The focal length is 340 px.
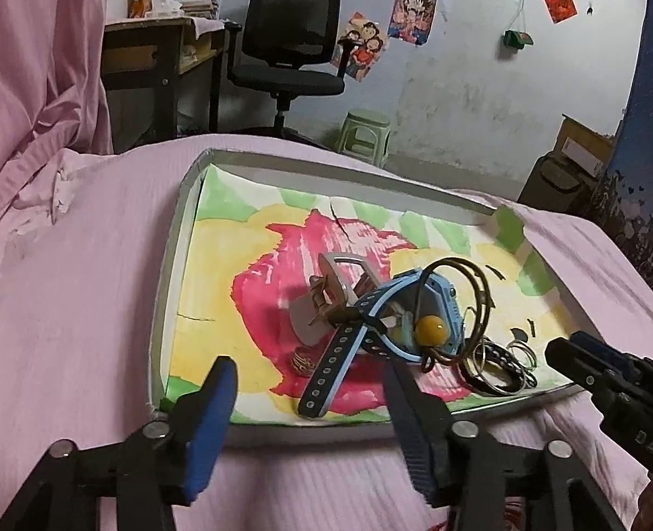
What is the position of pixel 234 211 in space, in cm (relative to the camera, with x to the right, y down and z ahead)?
(-7.4, -4.4, 26.6)

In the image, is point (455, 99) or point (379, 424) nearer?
point (379, 424)

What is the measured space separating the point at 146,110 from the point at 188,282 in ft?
5.630

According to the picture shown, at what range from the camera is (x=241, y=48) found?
1.459 meters

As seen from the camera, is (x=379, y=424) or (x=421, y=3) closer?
(x=379, y=424)

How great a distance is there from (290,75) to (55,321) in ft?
4.875

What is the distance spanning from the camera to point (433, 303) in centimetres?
17.9

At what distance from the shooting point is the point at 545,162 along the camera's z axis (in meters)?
1.296

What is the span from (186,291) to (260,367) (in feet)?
0.218

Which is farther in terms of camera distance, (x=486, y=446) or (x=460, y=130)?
(x=460, y=130)

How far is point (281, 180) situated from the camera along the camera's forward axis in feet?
1.032

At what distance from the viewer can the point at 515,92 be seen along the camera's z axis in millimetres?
1914

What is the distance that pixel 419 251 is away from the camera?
30.4cm

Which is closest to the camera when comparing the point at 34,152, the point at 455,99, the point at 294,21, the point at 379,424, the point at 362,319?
the point at 379,424

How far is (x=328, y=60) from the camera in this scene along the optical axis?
5.027 feet

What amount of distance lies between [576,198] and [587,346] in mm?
1363

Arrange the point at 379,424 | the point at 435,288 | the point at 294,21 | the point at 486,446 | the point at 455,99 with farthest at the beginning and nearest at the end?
the point at 455,99 > the point at 294,21 > the point at 435,288 > the point at 379,424 > the point at 486,446

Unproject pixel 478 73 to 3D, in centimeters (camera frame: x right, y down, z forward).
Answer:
(101.4, -127.3, 182.2)

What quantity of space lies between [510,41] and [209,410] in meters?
2.509

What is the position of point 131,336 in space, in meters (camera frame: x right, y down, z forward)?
(-0.105, 0.038, 0.159)

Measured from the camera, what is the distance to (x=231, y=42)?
1250mm

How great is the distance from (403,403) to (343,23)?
2.043 metres

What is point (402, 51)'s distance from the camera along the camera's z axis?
1.709m
